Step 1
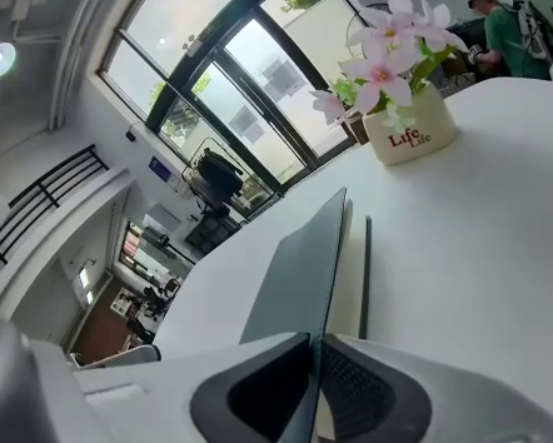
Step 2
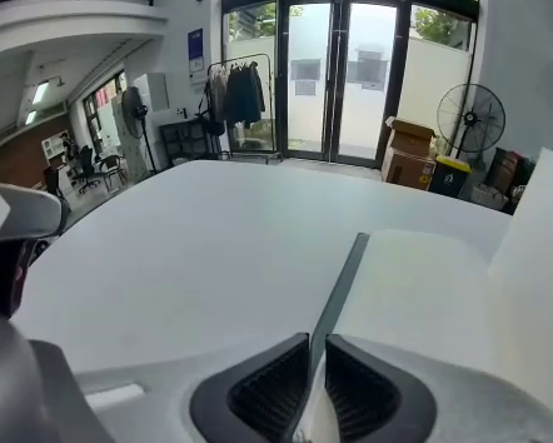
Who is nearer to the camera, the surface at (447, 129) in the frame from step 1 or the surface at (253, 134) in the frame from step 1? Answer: surface at (447, 129) in the frame from step 1
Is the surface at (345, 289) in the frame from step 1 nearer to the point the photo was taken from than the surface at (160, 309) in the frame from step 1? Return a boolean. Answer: true
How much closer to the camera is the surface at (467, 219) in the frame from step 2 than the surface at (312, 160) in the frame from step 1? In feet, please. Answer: 9.1
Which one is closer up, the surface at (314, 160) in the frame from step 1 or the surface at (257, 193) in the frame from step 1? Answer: surface at (314, 160) in the frame from step 1
